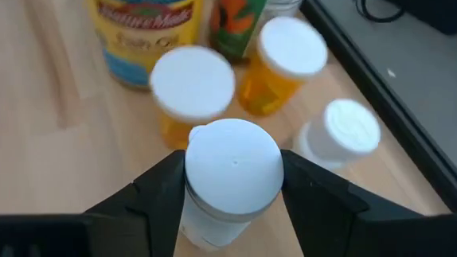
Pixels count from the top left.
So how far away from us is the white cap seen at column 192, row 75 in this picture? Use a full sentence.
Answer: The white cap seen at column 192, row 75 sits 0.137 m from the camera.
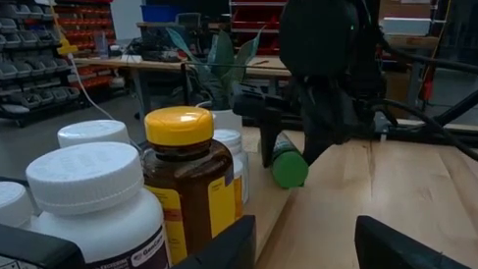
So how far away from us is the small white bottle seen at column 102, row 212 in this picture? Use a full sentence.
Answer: The small white bottle seen at column 102, row 212 sits 0.158 m from the camera.
